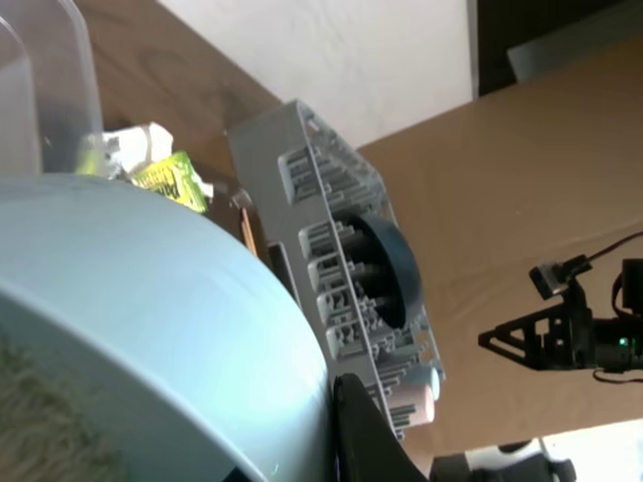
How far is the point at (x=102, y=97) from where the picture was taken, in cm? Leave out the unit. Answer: 36.2
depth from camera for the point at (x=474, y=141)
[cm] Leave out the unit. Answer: 107.6
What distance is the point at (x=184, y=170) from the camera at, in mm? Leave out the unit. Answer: 382
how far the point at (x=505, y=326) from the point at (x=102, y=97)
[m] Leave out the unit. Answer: 0.478
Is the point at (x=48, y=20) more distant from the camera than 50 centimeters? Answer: No
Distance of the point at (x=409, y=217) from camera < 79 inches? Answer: Yes
